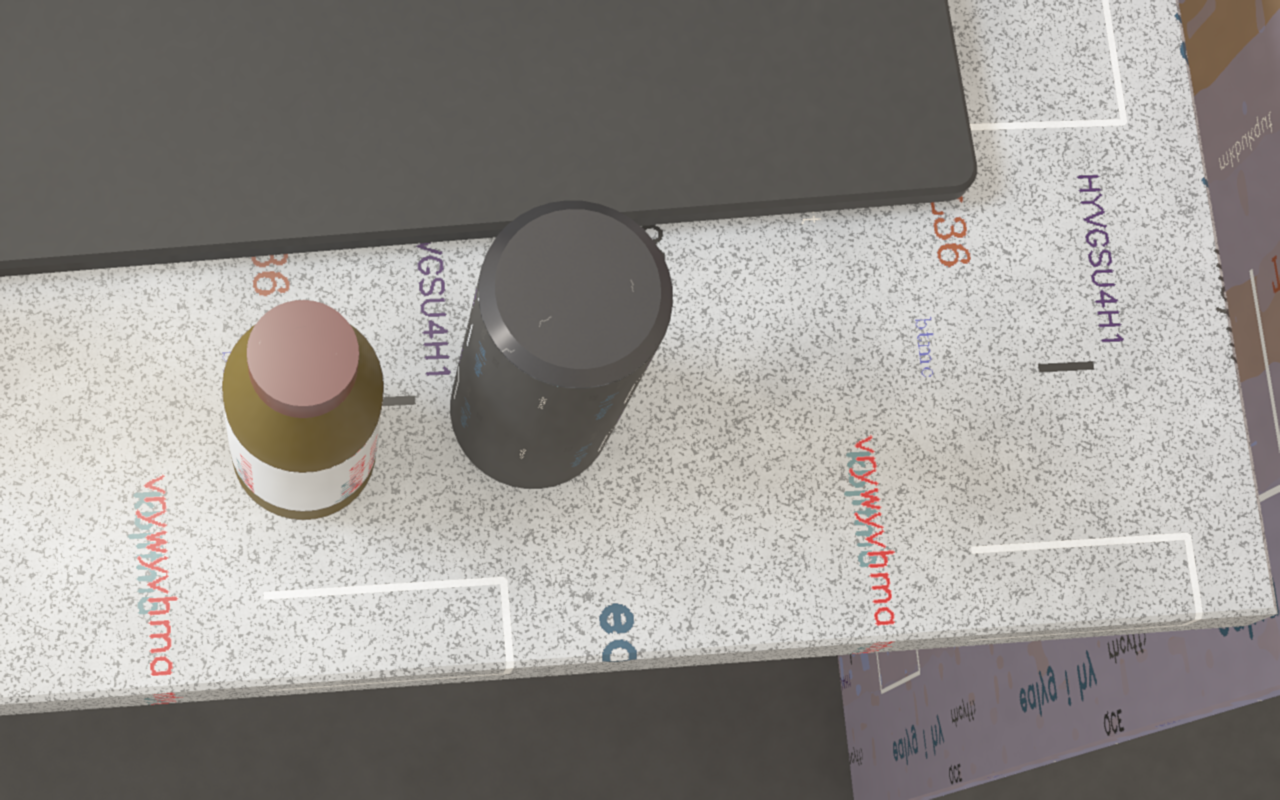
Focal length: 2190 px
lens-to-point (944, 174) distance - 74.7 cm
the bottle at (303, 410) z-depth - 59.5 cm
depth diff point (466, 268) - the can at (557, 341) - 14.2 cm
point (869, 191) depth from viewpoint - 74.1 cm
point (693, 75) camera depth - 74.2 cm
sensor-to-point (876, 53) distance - 75.4 cm
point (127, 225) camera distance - 70.1 cm
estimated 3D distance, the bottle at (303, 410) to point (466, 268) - 14.3 cm
